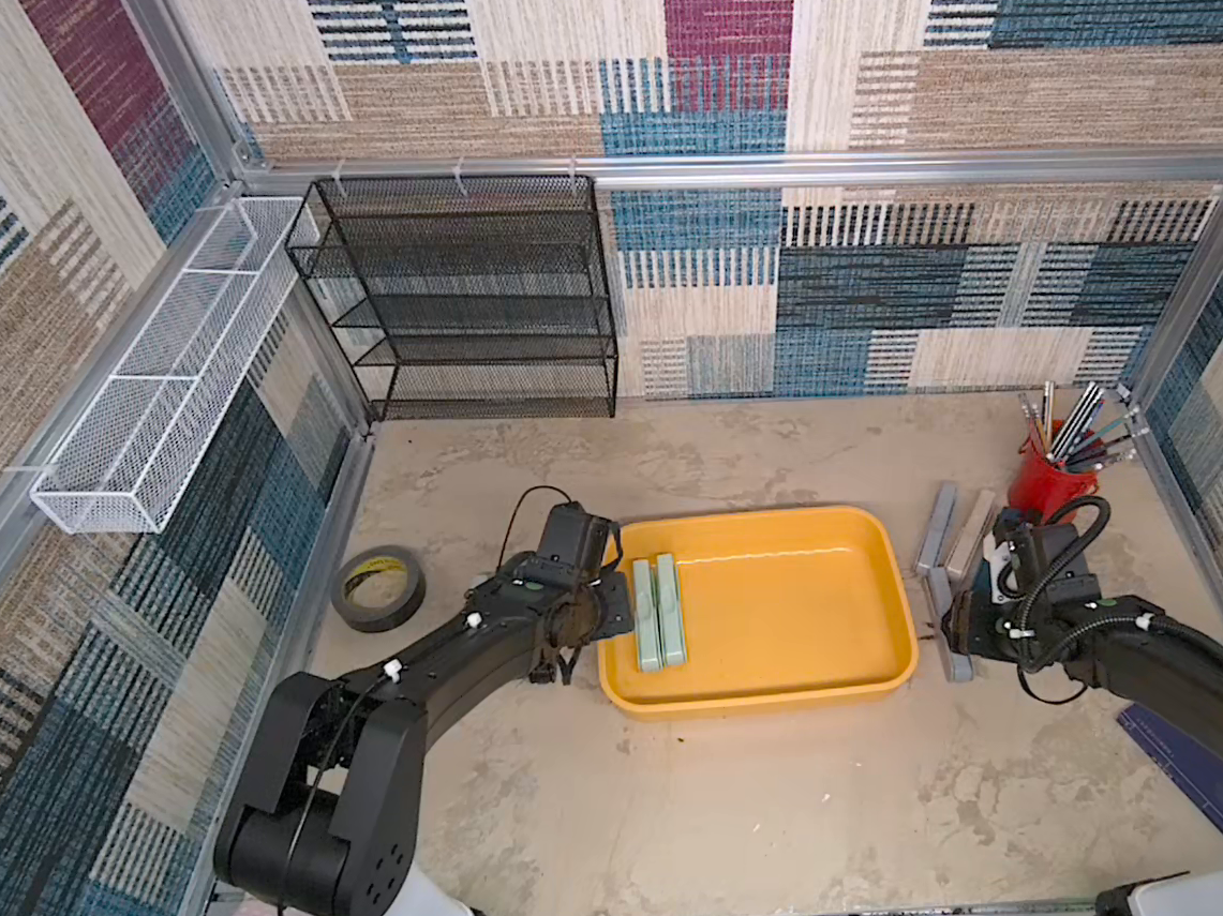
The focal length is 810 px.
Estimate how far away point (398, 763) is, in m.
0.455
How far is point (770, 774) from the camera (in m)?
0.877
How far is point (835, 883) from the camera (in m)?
0.810
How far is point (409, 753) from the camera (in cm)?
46.2
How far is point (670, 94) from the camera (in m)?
0.906
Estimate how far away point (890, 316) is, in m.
1.168
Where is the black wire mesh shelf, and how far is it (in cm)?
(442, 296), 111.0 cm
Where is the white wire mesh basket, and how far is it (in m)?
(131, 455), 0.721 m
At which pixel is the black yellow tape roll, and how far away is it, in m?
(376, 591), 1.031 m
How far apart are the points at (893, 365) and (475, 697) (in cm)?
85.0
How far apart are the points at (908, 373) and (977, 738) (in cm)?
56.9
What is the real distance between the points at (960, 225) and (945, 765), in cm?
66.8
